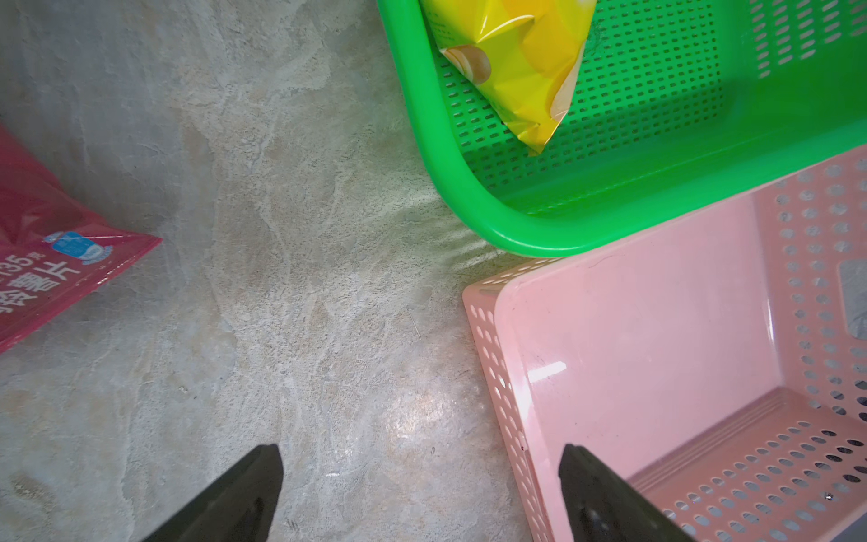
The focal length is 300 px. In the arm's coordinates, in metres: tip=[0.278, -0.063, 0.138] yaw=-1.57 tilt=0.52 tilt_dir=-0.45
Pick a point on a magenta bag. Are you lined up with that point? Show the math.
Magenta bag: pixel (64, 251)
Where the gripper would land: (381, 354)
Offset right in the picture ~ -0.142 m
Offset up in the picture ~ 0.063 m
Picture right, in the arm's axes = (cos(yaw), sin(yaw)) = (cos(-1.57), sin(-1.57)) = (0.001, -1.000)
Picture up, in the arm's axes = (-sin(yaw), cos(yaw)) = (1.000, 0.001)
Move = offset right * picture right + offset up * picture up = -0.142 * (0.001, -1.000) + 0.063 * (1.000, 0.001) = (0.063, 0.142) m
Target = tip + move = (0.278, -0.063) + (0.063, 0.142) = (0.341, 0.079) m
Length of the move = sqrt(0.063**2 + 0.142**2) = 0.155 m
Lined up (within 0.02 m)? 0.155 >= 0.02, so no
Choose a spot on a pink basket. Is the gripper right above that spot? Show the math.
Pink basket: pixel (669, 351)
Where the gripper would land: (381, 354)
Offset right in the picture ~ 0.262 m
Offset up in the picture ~ -0.011 m
Picture right, in the arm's axes = (cos(yaw), sin(yaw)) = (cos(-1.57), sin(-1.57)) = (0.001, -1.000)
Picture up, in the arm's axes = (-sin(yaw), cos(yaw)) = (1.000, 0.001)
Move = offset right * picture right + offset up * picture up = 0.262 * (0.001, -1.000) + (-0.011) * (1.000, 0.001) = (-0.011, -0.262) m
Target = tip + move = (0.278, -0.063) + (-0.011, -0.262) = (0.267, -0.325) m
Length of the move = sqrt((-0.011)**2 + (-0.262)**2) = 0.262 m
Lined up (within 0.02 m)? 0.262 >= 0.02, so no
